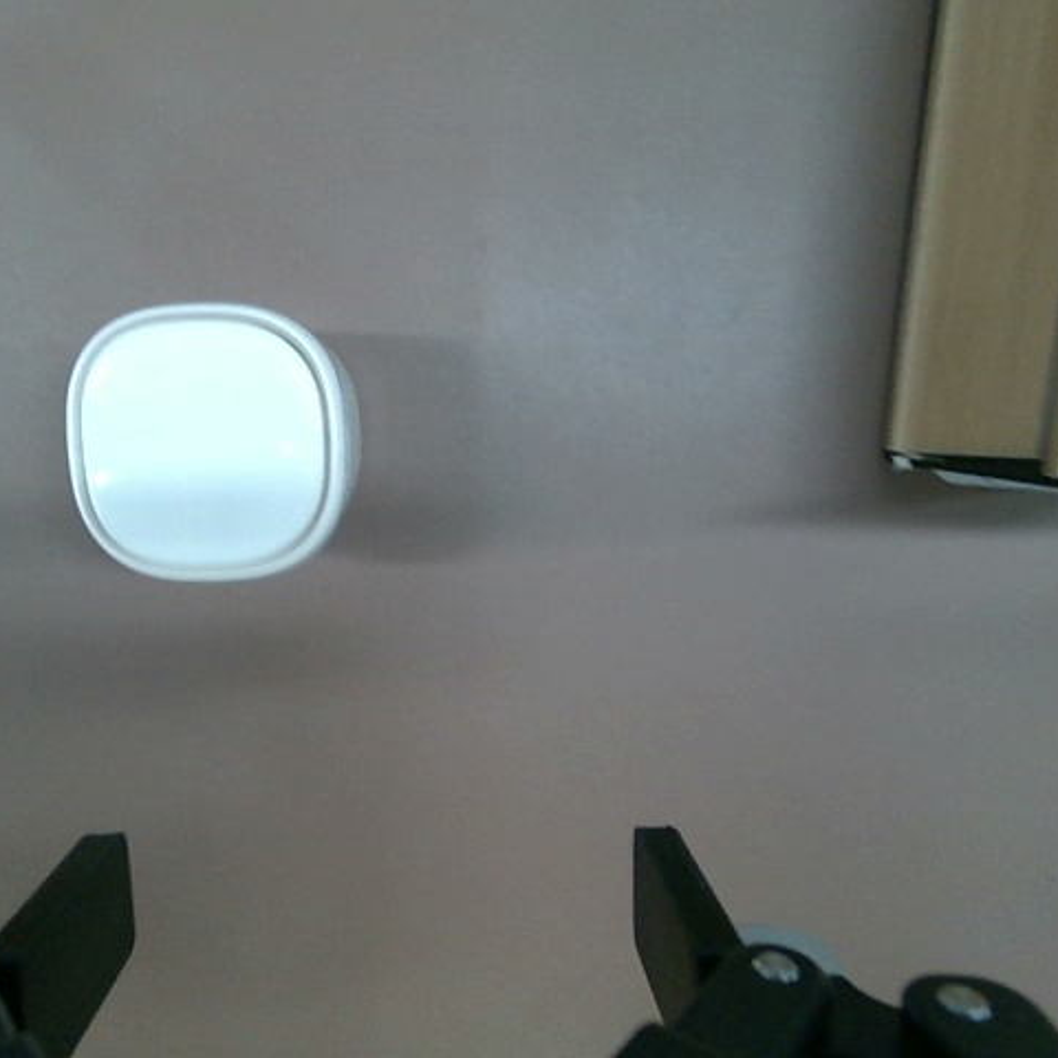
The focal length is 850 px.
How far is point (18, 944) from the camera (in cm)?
10.7
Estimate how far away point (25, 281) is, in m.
0.52
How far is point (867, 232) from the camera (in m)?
0.51
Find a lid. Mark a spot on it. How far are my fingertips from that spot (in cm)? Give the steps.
Where the fingertips would meet: pixel (390, 822), depth ~ 15.5 cm
Lid: pixel (206, 408), depth ~ 39.6 cm
Forward = object depth - fingertip depth = 39.6 - 15.5 = 24.1 cm
Right of the fingertips ~ -10.1 cm
Down from the fingertips ~ -11.0 cm
Total distance = sqrt(forward**2 + right**2 + down**2) = sqrt(24.1**2 + (-10.1)**2 + (-11.0)**2) = 28.4 cm
